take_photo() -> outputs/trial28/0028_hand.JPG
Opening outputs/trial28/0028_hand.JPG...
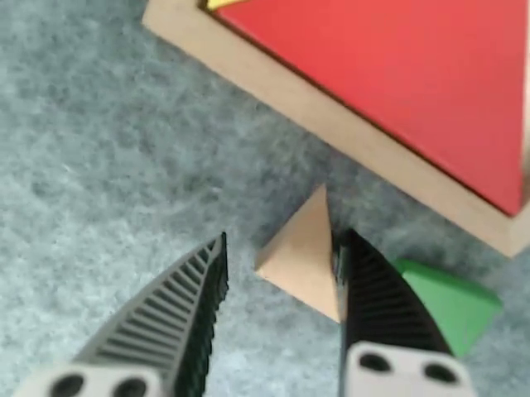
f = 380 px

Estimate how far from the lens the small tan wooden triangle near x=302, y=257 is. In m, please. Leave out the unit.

0.124

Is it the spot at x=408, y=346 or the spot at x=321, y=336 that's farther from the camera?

spot at x=321, y=336

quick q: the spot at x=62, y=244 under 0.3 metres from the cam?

yes

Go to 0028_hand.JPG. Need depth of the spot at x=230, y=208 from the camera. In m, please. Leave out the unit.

0.128

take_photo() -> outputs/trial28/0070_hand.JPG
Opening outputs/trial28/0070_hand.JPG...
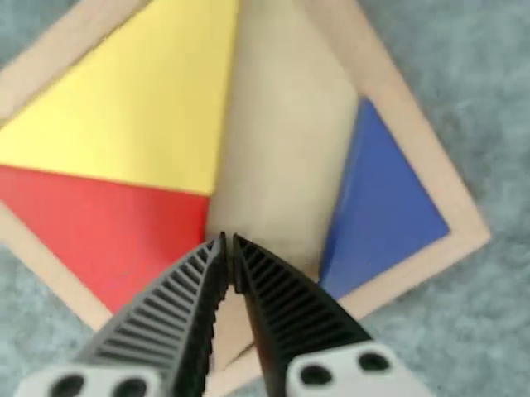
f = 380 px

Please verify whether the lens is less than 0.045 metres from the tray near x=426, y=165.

no

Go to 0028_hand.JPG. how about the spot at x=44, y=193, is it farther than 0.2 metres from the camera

no

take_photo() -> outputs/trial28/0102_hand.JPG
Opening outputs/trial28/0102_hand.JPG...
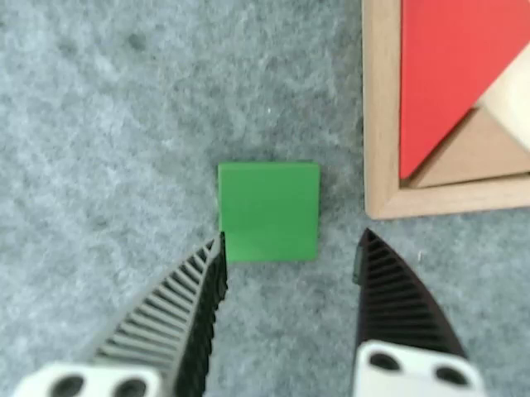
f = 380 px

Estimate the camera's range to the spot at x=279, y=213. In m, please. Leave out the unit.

0.132

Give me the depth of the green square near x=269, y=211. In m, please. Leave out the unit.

0.132

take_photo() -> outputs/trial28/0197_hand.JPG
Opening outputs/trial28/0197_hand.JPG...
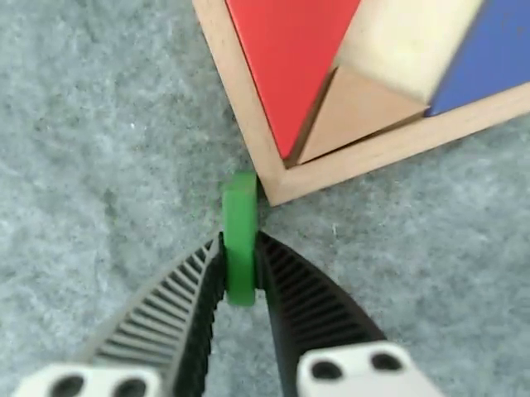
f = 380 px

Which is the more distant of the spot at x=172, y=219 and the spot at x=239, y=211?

spot at x=172, y=219

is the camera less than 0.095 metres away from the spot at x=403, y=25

no

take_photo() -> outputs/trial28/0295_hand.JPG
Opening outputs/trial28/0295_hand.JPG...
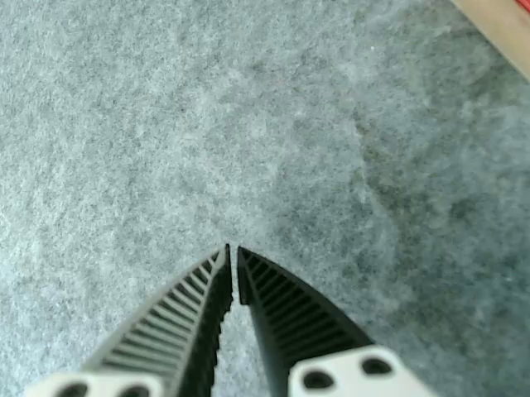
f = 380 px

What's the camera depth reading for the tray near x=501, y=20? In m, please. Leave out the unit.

0.124

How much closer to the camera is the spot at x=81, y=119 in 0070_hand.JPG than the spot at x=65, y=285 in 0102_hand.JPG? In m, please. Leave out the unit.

0.062

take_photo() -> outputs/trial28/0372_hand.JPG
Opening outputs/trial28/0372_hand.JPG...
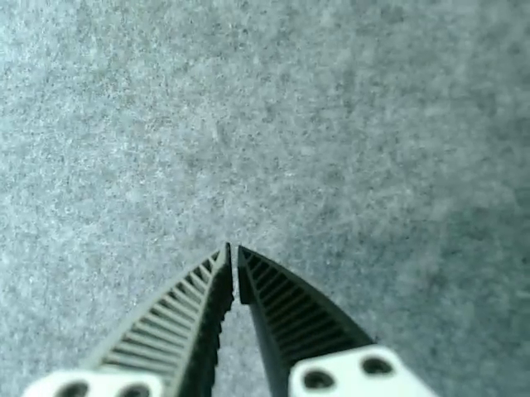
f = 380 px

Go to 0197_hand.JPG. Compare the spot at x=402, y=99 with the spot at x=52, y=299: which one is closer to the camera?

spot at x=402, y=99

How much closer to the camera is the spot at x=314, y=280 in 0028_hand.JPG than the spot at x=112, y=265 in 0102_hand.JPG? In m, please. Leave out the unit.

0.021

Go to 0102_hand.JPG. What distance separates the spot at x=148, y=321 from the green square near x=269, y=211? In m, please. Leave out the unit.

0.058

